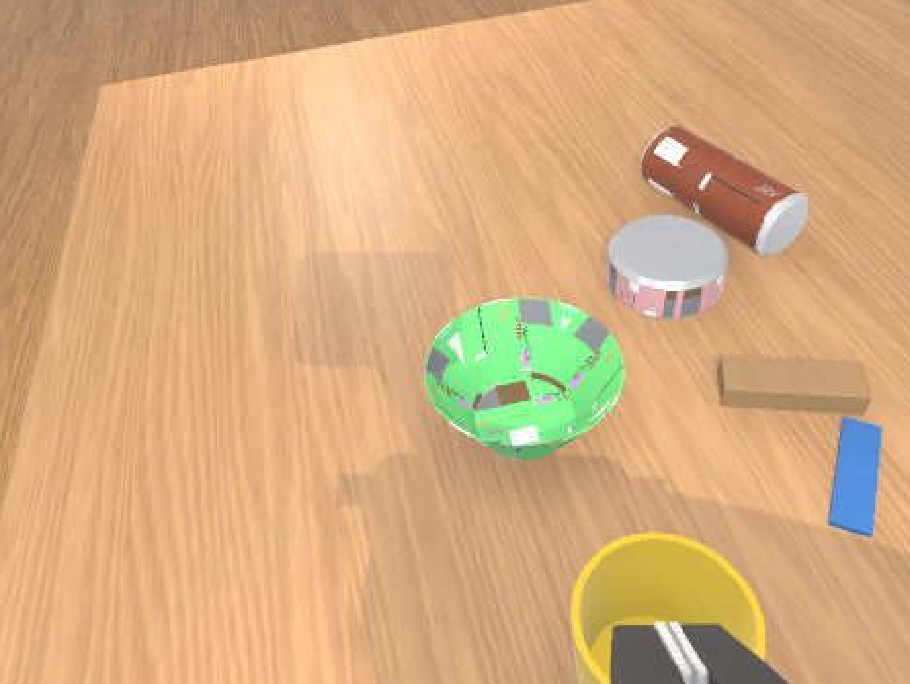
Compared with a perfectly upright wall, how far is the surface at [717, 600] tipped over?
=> 4 deg.
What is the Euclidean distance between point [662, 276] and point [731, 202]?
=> 3.9 in.
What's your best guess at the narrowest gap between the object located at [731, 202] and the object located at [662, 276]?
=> 0.9 in.
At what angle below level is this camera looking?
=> 46 deg.
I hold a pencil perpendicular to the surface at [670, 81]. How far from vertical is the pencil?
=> 0 deg.
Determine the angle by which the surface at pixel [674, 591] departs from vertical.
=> 5 deg.
